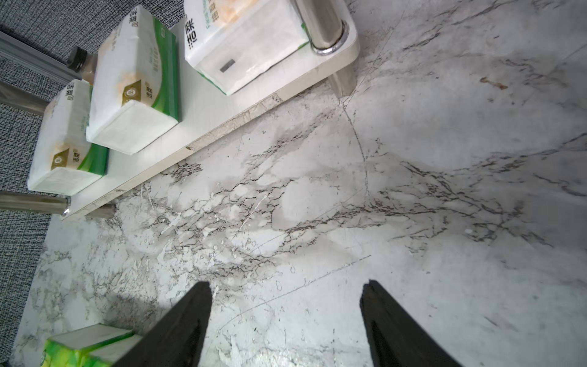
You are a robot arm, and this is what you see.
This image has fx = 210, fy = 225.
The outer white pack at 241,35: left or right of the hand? That's left.
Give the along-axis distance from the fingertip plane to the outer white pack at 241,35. It's 4.8 in.
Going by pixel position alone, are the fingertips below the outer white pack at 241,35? Yes.
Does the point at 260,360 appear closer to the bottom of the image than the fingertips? Yes.
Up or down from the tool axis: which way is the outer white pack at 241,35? Shift up.
